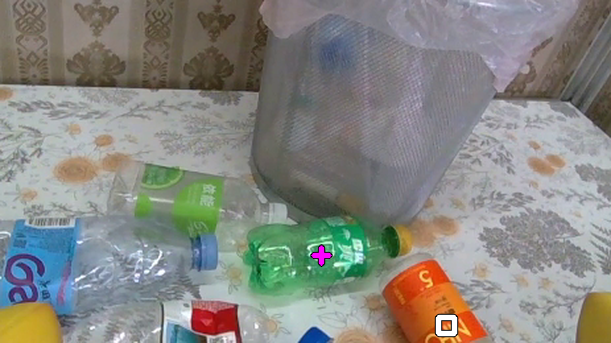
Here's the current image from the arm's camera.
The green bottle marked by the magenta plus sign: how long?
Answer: At its longest, the green bottle marked by the magenta plus sign measures roughly 0.150 m.
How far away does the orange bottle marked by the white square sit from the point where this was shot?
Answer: Along the camera's viewing axis, the orange bottle marked by the white square is 0.408 m out.
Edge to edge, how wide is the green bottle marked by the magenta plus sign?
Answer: The span of the green bottle marked by the magenta plus sign from edge to edge is 0.057 m.
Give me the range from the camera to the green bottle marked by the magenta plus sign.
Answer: In camera coordinates, the green bottle marked by the magenta plus sign has a depth of 0.445 m.
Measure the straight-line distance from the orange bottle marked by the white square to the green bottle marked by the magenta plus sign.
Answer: distance from the orange bottle marked by the white square to the green bottle marked by the magenta plus sign is roughly 0.116 m
